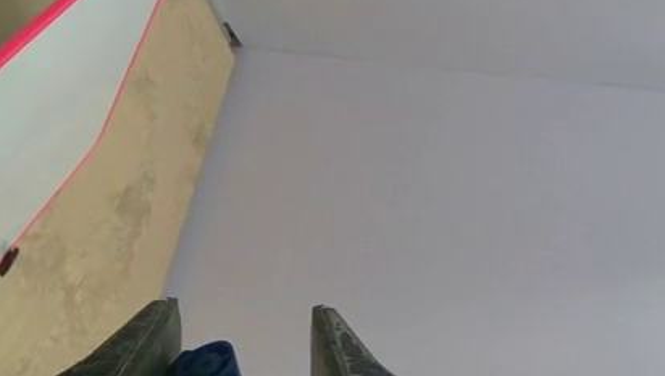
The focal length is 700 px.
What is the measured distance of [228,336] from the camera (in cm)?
89.8

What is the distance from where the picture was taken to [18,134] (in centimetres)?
38.0

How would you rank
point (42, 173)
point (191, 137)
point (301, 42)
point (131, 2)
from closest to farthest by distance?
point (131, 2), point (42, 173), point (191, 137), point (301, 42)

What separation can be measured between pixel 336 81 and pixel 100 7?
65.2 cm

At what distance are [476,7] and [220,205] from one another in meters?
0.427

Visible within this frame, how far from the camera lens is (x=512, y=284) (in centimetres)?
87.0

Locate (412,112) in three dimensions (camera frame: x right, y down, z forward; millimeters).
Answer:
(109, -105, 983)

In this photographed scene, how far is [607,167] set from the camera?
90.7 cm

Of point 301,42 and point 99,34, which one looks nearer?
point 99,34

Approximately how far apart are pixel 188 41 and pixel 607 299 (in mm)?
604

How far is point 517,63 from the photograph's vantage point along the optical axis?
0.943 metres

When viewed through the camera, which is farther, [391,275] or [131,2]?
[391,275]

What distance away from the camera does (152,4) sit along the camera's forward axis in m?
0.510

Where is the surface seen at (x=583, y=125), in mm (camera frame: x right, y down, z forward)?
(326, -82, 934)

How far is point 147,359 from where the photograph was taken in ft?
0.359

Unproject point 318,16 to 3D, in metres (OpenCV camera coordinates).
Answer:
(-0.021, -0.230, 0.941)

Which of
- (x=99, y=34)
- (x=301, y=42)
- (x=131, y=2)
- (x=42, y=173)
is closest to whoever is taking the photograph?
(x=99, y=34)

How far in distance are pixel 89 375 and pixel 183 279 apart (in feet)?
2.825

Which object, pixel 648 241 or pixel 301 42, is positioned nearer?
pixel 648 241

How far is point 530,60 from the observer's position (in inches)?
36.50

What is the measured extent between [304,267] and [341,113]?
23.1cm

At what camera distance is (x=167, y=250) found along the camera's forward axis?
0.912 meters

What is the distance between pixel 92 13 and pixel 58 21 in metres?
0.048
